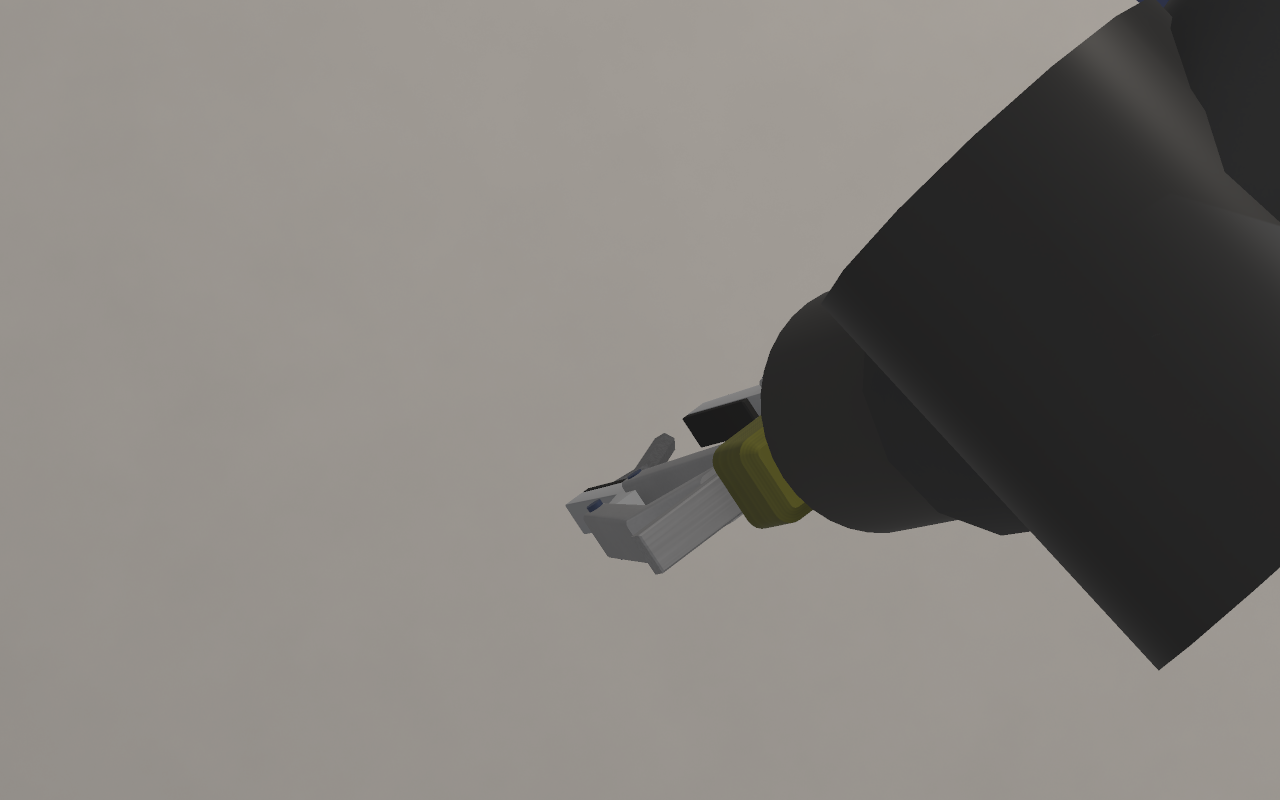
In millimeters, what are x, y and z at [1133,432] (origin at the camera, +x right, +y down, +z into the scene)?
(104, 7, 799)

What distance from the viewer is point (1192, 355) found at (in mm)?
794

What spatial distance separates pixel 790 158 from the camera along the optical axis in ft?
6.73

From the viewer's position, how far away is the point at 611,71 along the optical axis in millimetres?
2059

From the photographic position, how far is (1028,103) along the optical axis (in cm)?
80.2

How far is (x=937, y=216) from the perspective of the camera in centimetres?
80.6

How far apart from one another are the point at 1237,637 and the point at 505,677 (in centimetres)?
38.7

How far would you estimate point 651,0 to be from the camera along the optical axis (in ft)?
6.78

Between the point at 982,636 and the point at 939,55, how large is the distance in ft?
1.03

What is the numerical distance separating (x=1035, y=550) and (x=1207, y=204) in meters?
1.23

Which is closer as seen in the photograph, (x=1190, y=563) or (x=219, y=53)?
(x=1190, y=563)

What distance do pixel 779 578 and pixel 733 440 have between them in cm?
104.2

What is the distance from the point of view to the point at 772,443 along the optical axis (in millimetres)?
960

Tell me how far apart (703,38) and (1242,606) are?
0.42 meters

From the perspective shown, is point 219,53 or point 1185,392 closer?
point 1185,392

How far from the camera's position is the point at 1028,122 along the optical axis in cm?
80.2

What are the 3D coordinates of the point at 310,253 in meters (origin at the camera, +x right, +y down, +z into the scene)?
(-0.177, -0.079, 2.043)

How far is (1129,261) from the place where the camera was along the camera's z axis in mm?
797

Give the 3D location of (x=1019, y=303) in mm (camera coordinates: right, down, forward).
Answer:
(80, -20, 803)

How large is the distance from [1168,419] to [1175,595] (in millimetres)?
39
